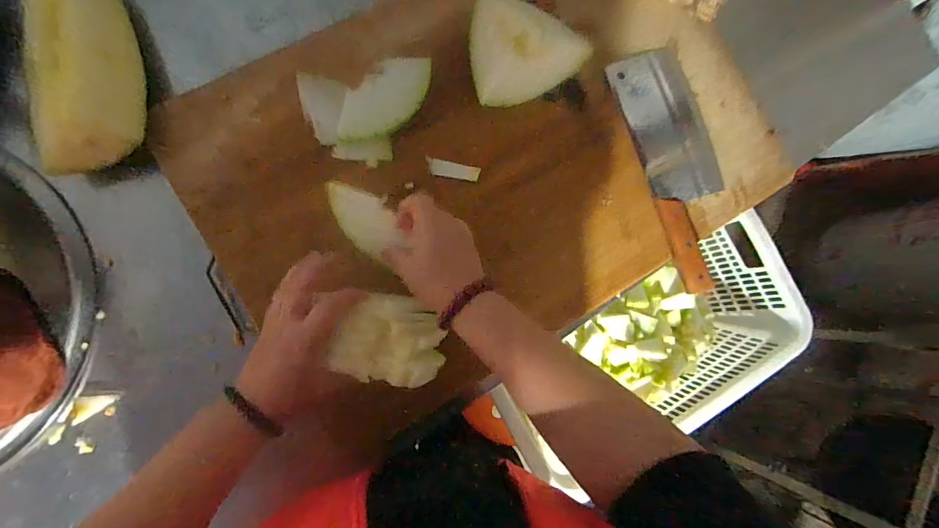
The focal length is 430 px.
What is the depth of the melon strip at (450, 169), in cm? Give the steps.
Opposite edges: (427, 165), (479, 176)
Physical span ≈ 6.1 cm
Apparent span = √((479 - 427)² + (176 - 165)²) = 53 px
Depth = focal length × physical span / apparent span = 430 × 6.1 / 53 = 49.5 cm
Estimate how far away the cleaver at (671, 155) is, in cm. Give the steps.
Opposite edges: (627, 55), (711, 288)
Physical span ≈ 30.4 cm
Apparent span = √((711 - 627)² + (288 - 55)²) = 248 px
Depth = focal length × physical span / apparent span = 430 × 30.4 / 248 = 52.7 cm
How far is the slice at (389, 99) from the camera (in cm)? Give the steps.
Opposite edges: (338, 139), (431, 58)
Physical span ≈ 13.5 cm
Apparent span = √((431 - 338)² + (139 - 58)²) = 123 px
Depth = focal length × physical span / apparent span = 430 × 13.5 / 123 = 47.2 cm
